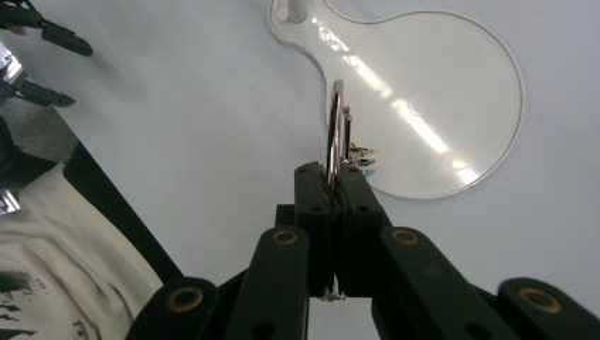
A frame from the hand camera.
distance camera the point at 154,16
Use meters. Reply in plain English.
Seen from the camera, the point at 154,16 lies at a depth of 0.334m.
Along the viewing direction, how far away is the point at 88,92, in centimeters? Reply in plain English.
In camera coordinates, the point at 88,92 has a depth of 35.4cm.
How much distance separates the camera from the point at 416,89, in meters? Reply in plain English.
Looking through the camera, the point at 416,89 is about 0.283m away.
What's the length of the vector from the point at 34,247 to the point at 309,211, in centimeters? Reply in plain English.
From the point at 34,247 to the point at 309,211 it is 50.4cm.
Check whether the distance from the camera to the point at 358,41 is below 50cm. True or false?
true
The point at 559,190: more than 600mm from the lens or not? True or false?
false
